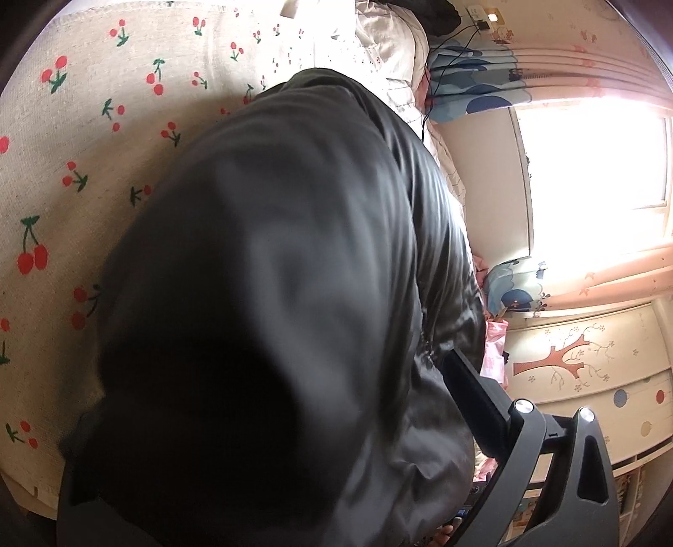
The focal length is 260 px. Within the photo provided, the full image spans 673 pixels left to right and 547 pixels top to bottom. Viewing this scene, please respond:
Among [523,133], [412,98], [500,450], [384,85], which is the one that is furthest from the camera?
[523,133]

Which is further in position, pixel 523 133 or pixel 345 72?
pixel 523 133

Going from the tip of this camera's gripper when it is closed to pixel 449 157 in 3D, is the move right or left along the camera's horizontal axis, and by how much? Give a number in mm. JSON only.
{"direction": "right", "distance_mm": 443}

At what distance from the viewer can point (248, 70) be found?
11.8 centimetres

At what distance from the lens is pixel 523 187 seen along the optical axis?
95.5 cm

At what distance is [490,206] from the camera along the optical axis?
3.538 ft

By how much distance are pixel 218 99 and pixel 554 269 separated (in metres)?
1.660

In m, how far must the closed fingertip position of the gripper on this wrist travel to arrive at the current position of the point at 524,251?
1.542

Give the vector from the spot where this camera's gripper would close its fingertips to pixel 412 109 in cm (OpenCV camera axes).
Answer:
(20.6, -51.4, 45.1)

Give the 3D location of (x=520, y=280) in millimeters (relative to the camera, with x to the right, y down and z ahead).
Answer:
(1065, -13, 1238)

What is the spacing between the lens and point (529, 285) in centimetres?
122.7

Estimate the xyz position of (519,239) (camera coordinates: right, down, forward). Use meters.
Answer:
(1.003, -0.239, 1.162)

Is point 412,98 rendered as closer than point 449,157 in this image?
Yes

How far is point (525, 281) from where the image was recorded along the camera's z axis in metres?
1.229

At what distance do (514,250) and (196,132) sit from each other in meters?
1.556

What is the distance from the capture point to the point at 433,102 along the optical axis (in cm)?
73.9

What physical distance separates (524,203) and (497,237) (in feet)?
0.830

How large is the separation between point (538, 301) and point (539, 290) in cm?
10.5

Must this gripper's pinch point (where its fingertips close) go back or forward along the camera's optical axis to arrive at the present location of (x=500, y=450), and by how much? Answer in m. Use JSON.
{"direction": "back", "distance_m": 0.074}

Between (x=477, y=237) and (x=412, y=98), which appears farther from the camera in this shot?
(x=477, y=237)

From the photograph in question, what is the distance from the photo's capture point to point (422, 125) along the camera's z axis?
2.101ft

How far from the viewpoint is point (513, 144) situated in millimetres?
822

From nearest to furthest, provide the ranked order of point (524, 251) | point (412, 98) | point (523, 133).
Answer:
point (412, 98)
point (523, 133)
point (524, 251)

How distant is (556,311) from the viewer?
1298 millimetres

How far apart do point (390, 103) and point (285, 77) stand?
46.2 cm

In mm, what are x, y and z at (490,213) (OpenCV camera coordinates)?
(768, -344, 1109)

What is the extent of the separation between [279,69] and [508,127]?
1.105 m
